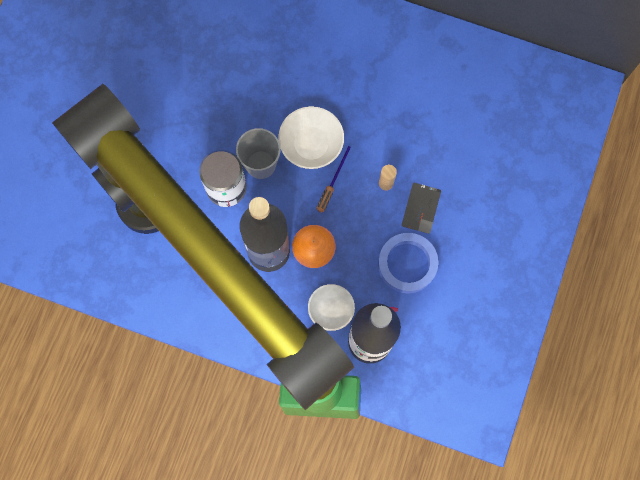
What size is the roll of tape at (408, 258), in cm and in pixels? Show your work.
Physical size ~ 10.6 cm
Endpoints: (408, 233), (408, 292)
Apparent size = 292 - 233 = 59 px
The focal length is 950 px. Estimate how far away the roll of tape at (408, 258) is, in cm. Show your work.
Distance = focal length * physical size / apparent size = 950 * 10.6 / 59 = 170.7 cm
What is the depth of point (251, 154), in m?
1.729
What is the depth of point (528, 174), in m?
1.730
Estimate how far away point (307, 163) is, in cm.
171.9
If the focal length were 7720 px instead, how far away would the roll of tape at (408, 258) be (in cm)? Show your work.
Distance = focal length * physical size / apparent size = 7720 * 10.6 / 59 = 1387.0 cm
